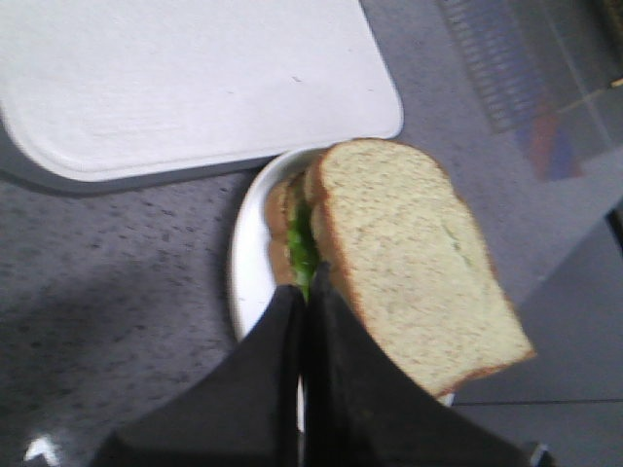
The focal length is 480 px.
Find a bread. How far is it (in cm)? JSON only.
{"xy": [403, 245], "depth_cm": 26.0}
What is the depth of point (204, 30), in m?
0.29
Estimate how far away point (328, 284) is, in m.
0.12
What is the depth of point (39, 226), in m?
0.20
